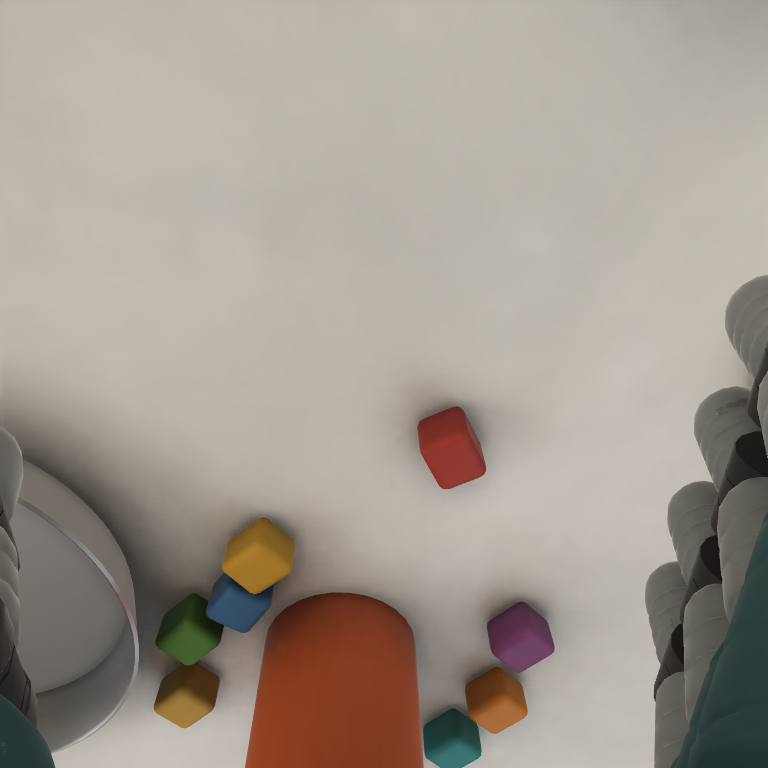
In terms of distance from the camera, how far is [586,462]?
1.052 ft

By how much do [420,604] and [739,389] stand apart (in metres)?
0.259

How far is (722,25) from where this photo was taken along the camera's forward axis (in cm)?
23.4

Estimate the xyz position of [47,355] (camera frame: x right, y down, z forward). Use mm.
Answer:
(-138, -12, 290)

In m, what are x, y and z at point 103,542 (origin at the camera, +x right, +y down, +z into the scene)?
(-0.125, 0.071, 0.315)

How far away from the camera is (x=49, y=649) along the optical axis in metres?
0.368

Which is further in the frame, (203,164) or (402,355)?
(402,355)

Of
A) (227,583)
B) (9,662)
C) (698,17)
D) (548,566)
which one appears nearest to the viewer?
(9,662)

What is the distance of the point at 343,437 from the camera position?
1.023 ft

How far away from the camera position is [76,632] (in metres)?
0.362

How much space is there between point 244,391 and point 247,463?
0.123 feet

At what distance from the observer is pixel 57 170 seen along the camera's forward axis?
0.254 m

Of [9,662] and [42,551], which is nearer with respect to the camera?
[9,662]

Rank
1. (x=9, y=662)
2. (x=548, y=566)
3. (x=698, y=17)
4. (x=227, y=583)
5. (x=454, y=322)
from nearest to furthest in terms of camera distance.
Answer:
(x=9, y=662)
(x=698, y=17)
(x=454, y=322)
(x=227, y=583)
(x=548, y=566)

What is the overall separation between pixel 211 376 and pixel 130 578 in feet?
0.382

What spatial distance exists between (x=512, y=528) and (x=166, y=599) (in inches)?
7.00

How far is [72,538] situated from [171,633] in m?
0.079

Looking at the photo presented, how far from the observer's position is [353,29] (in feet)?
0.765

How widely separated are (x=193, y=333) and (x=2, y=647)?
204mm

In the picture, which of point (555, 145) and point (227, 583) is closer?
point (555, 145)

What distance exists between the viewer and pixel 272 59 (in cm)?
23.7

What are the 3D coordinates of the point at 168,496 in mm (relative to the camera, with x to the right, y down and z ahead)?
(-100, 52, 326)

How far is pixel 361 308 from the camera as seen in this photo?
0.282 m
